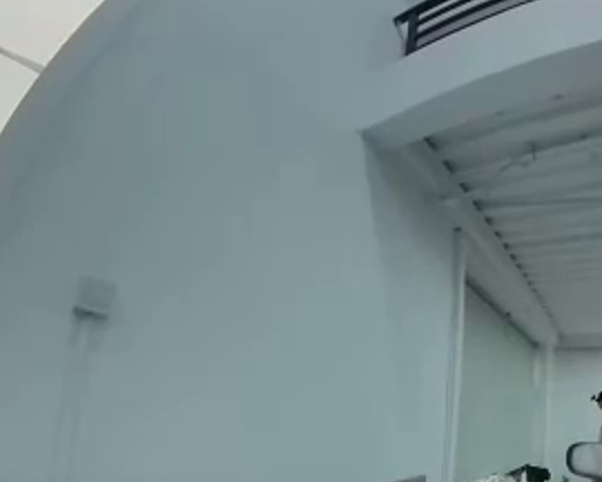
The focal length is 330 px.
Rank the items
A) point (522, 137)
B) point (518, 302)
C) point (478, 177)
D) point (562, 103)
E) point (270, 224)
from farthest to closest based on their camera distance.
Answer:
point (518, 302) > point (478, 177) > point (522, 137) > point (562, 103) > point (270, 224)

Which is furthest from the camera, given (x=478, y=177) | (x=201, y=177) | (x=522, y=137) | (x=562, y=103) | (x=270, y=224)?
(x=478, y=177)

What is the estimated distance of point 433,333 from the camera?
1.875m

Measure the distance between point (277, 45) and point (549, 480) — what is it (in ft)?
19.541

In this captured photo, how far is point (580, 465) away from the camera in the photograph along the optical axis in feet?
0.467

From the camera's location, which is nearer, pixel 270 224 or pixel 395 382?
pixel 270 224

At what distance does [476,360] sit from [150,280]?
285.7cm

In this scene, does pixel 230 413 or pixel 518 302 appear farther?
pixel 518 302

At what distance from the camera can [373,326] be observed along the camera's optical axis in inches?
58.80

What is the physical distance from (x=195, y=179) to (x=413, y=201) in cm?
138.5

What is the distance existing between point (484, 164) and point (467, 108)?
2.669 ft

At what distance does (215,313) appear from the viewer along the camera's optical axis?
1014mm

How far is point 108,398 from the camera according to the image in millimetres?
758

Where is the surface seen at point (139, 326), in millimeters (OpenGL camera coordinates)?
(-433, -208, -865)

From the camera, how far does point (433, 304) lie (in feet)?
6.376

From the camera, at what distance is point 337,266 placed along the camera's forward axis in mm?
1421

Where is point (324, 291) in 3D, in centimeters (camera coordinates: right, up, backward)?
(9.0, -19.7, -133.8)

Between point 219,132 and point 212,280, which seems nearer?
point 212,280

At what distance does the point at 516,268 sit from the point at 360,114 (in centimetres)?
246.7

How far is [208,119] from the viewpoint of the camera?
1168 millimetres

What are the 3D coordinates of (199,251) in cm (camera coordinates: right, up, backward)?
(-30.5, -2.5, -104.0)

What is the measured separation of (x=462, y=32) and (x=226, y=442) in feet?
6.840

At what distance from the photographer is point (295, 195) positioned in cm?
135.8
